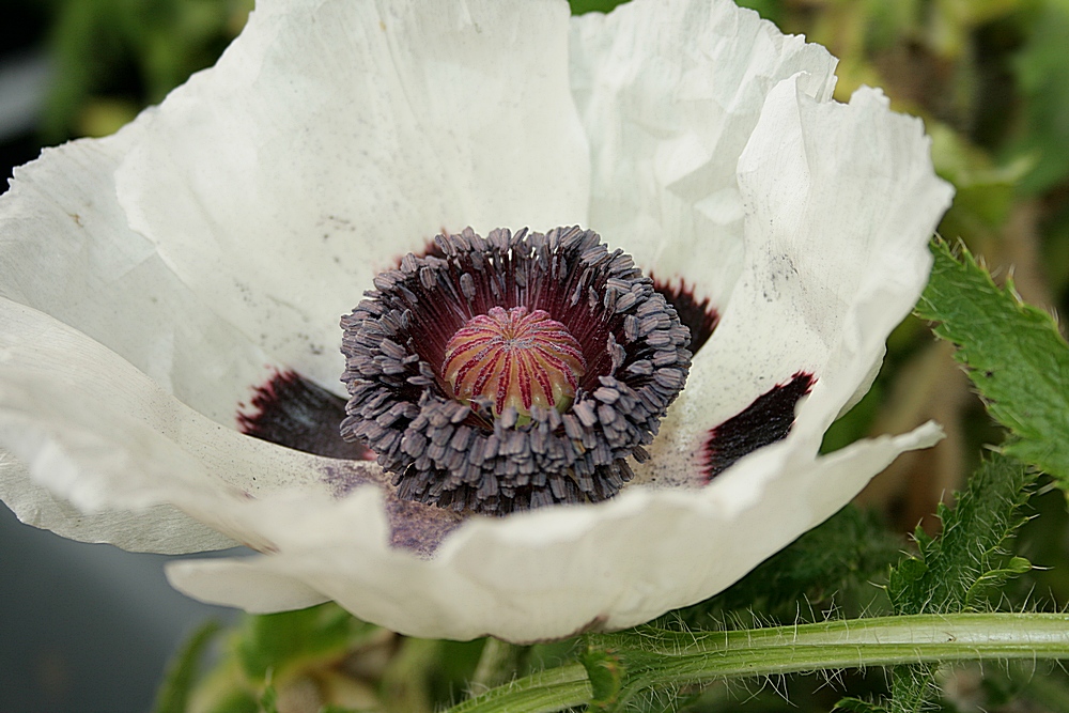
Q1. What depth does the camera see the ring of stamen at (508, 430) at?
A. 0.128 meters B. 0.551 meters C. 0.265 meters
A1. C.

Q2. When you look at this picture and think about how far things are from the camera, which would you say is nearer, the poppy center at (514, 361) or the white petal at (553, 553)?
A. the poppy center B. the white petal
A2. B.

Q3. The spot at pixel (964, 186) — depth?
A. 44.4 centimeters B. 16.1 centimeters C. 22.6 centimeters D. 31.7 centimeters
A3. D.

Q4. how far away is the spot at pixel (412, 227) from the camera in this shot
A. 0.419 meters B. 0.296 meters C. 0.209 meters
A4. B.

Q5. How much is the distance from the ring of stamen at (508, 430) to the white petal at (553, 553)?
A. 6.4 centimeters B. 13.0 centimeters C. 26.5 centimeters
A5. A.

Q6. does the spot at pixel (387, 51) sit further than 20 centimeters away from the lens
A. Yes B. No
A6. A.

